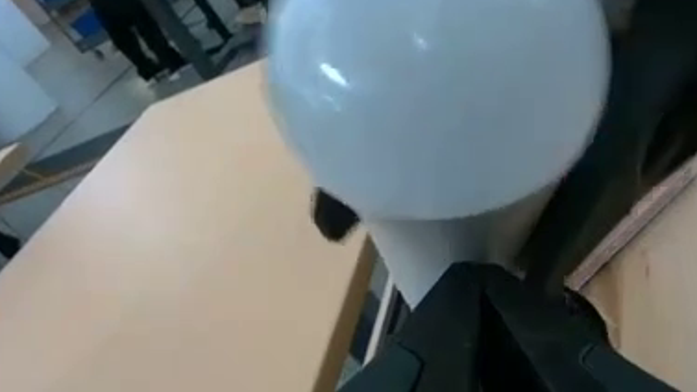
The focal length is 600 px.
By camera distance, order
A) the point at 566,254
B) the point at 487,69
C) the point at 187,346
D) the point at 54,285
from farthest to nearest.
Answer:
1. the point at 54,285
2. the point at 187,346
3. the point at 566,254
4. the point at 487,69

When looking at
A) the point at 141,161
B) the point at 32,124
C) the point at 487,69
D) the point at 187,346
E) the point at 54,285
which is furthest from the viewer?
the point at 32,124

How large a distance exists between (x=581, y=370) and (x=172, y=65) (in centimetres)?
378.0

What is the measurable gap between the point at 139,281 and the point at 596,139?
0.693 meters

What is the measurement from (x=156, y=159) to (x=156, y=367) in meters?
0.514

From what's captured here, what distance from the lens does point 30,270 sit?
94.8 cm

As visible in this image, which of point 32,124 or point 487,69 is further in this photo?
point 32,124

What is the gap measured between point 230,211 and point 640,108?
26.14 inches

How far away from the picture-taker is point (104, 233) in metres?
0.910

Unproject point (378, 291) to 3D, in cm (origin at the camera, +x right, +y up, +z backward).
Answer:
(2.8, -8.4, -53.5)

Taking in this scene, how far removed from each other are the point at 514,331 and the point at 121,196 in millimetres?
987

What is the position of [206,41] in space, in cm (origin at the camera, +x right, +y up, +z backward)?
(-75.1, 83.1, -331.3)

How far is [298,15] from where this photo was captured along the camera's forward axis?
0.099m

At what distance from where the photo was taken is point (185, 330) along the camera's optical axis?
23.94 inches

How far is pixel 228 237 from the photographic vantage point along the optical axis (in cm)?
70.2

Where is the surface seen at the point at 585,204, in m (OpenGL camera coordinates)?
(0.046, -0.002, -0.113)

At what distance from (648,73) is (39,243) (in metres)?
1.058

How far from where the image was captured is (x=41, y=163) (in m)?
3.932

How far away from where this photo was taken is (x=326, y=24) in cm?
9.6

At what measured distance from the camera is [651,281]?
36.4cm

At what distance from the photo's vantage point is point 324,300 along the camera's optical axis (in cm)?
52.7

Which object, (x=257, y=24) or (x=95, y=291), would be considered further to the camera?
(x=257, y=24)

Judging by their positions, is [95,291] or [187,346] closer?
[187,346]
